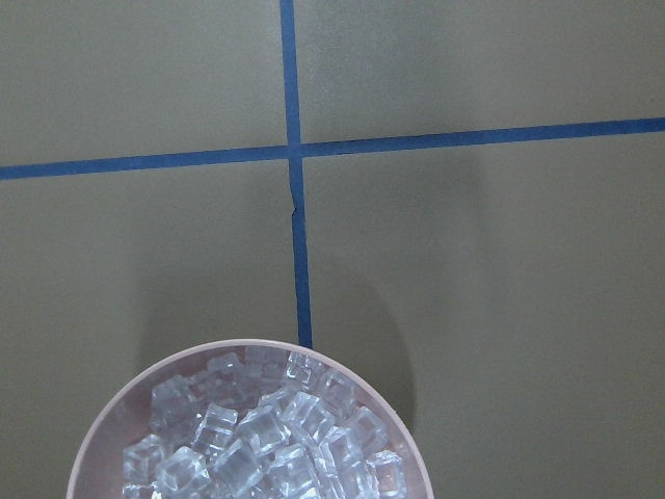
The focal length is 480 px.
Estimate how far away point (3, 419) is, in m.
0.364
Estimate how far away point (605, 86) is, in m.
0.350
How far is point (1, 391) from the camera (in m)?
0.365
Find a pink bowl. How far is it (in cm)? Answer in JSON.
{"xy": [121, 423], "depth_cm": 28.3}
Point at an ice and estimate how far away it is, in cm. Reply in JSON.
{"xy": [183, 478], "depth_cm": 29.5}
